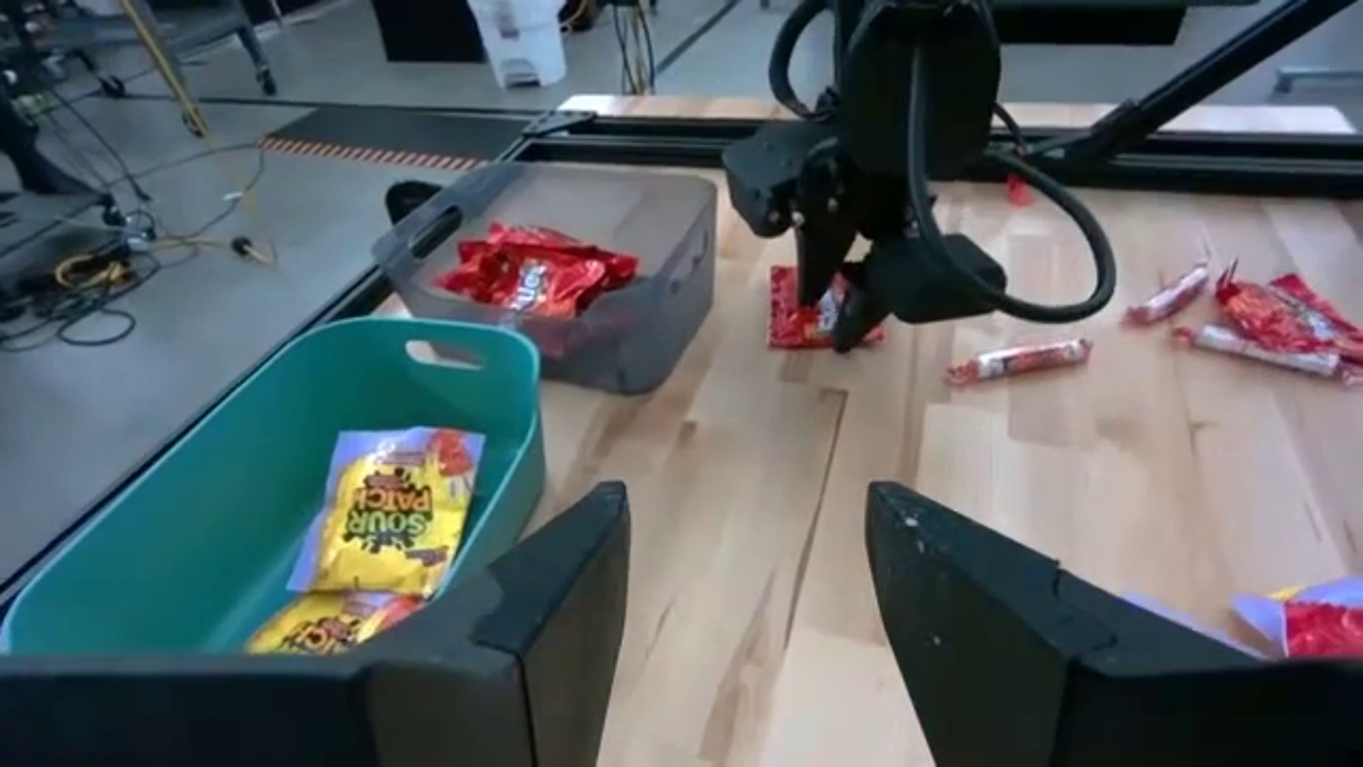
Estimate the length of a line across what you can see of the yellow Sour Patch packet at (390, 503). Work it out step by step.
True size ≈ 7.7 cm
Endpoints: (369, 589), (410, 428)
Apparent size = √((410 - 369)² + (589 - 428)²) = 166 px
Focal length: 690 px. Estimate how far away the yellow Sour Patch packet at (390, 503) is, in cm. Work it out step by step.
Depth = focal length × true size / apparent size = 690 × 7.7 / 166 = 32.0 cm
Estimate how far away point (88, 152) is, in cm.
330.4
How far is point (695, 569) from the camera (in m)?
0.325
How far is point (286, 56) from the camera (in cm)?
439.5
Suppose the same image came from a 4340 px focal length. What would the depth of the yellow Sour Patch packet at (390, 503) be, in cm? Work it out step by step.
Depth = focal length × true size / apparent size = 4340 × 7.7 / 166 = 201.3 cm
